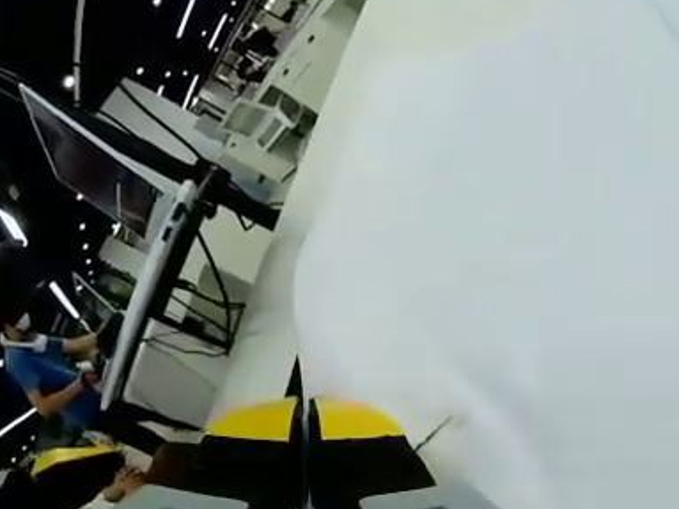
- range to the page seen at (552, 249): 13.0 cm
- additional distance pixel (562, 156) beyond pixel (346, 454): 5.8 cm
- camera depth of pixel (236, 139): 322.4 cm
